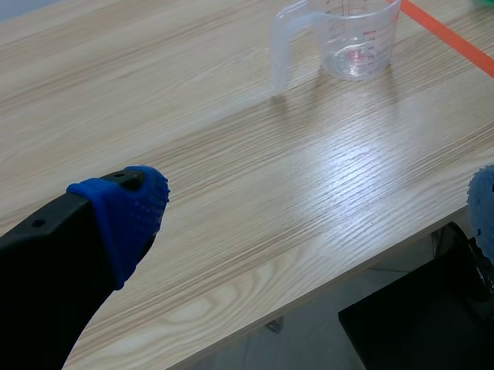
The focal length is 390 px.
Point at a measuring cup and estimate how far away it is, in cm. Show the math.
Position in the image: (351, 20)
Edges: (271, 34), (397, 15)
Size in pixels = √((397 - 271)² + (34 - 15)²) = 127 px
True size ≈ 11.6 cm
Distance from the camera = focal length · true size / size in pixels = 390 · 11.6 / 127 = 35.6 cm
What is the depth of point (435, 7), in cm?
46.7
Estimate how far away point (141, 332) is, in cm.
28.3
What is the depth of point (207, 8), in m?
0.535
